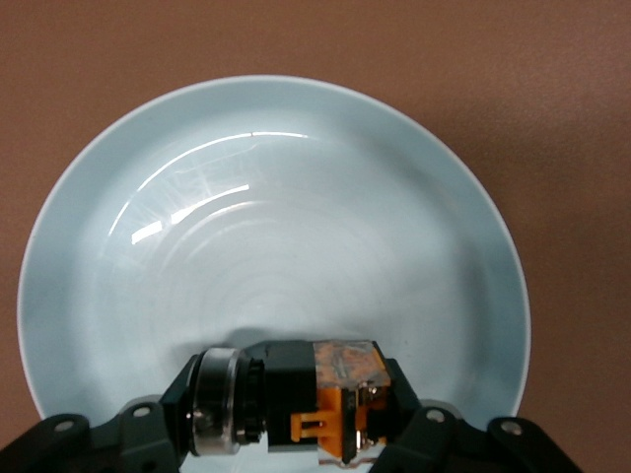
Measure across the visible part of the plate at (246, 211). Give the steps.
Actual span ≈ 17.1 cm
Edges: (28, 248), (516, 253)
Apparent span = √((516 - 28)² + (253 - 248)²) = 488 px
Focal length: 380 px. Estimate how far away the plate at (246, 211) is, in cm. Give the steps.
Distance from the camera = focal length · actual span / apparent span = 380 · 17.1 / 488 = 13.3 cm
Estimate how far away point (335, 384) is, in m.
0.118
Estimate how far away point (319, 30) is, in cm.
14.0
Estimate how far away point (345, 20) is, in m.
0.139
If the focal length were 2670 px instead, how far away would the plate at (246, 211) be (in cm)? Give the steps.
Distance from the camera = focal length · actual span / apparent span = 2670 · 17.1 / 488 = 93.6 cm
